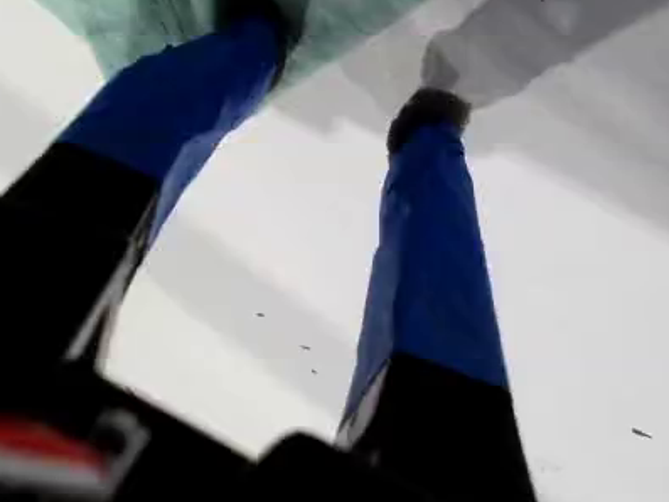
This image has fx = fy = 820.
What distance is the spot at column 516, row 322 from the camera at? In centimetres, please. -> ~17.7 centimetres.
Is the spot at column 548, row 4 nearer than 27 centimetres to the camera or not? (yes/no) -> Yes.
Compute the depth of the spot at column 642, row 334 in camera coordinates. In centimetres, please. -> ~16.4 centimetres.
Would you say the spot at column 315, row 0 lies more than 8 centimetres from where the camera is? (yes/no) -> Yes.
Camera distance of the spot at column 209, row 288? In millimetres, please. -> ~214 millimetres.
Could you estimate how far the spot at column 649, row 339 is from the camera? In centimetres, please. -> ~16.5 centimetres.
